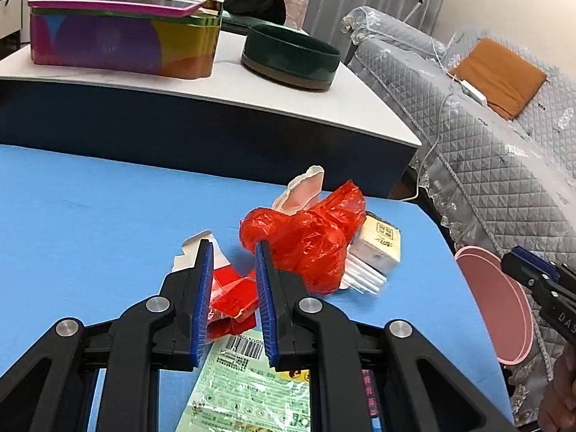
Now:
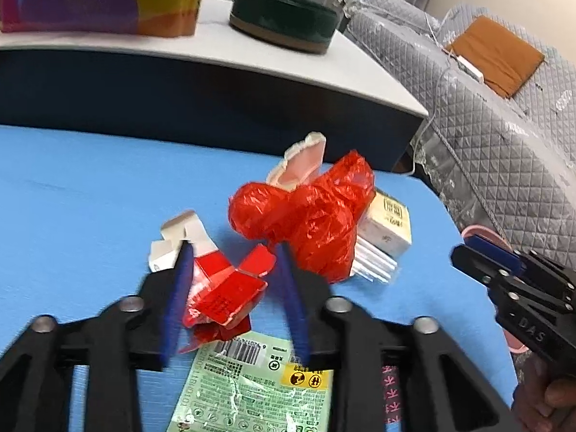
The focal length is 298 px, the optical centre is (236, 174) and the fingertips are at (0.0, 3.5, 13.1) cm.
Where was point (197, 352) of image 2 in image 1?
[211, 346]
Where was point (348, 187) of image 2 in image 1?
[342, 212]
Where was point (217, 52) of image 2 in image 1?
[230, 93]
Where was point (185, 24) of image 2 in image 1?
[203, 67]
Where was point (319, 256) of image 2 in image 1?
[312, 269]
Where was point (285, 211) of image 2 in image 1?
[285, 232]
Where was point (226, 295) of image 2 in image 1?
[237, 296]
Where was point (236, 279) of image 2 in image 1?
[245, 284]
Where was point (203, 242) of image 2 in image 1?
[218, 257]
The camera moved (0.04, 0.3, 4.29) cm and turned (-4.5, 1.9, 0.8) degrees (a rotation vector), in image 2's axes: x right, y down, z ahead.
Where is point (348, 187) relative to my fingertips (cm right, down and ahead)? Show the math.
Match in image 1: (342, 212)
Lens distortion: small
Corrected for the turn = (342, 212) rotated by (4.5, -1.9, -0.8) degrees = (331, 187)
Parallax in x = 331 − 348 = -17 px
Pixels from centre = 331 − 236 = 95 px
Depth = (focal length × move right − pixels from centre × move ahead) / parallax = (298 × 0.04 − 95 × 4.29) / (-17) = (11.92 − 407.55) / (-17) = -395.63 / (-17) = 23.3 cm
Right of the camera ≈ 9.2 cm
Down from the camera ≈ 1.1 cm
From the fingertips = (right, down, depth) − fingertips = (9.2, 1.1, 23.3) − (0.0, 3.5, 13.1) = (9.2, -2.4, 10.2) cm
Between the fingers? no
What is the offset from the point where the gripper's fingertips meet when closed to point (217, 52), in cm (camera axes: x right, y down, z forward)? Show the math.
Match in image 1: (230, 93)
Lens distortion: too large to triangulate
Depth ≈ 26.9 cm
Right of the camera ≈ -1.8 cm
Down from the camera ≈ -11.7 cm
From the fingertips = (right, down, depth) − fingertips = (-1.8, -11.7, 26.9) − (0.0, 3.5, 13.1) = (-1.8, -15.2, 13.8) cm
Between the fingers? no
